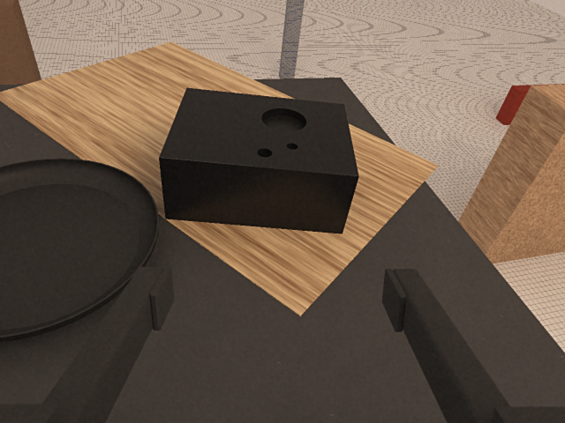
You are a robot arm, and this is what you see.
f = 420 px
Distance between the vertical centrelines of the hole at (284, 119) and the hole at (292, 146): 53 millimetres
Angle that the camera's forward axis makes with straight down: 48 deg
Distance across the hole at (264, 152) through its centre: 15 millimetres
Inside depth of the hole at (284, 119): 9 millimetres
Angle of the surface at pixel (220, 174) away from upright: 0 deg
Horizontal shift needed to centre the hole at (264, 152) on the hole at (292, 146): 32 millimetres
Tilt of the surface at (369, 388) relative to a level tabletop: 0 deg
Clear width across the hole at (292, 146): 12 millimetres
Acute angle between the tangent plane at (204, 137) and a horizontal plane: 0 deg
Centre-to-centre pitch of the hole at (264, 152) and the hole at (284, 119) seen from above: 71 millimetres
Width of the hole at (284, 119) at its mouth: 51 millimetres
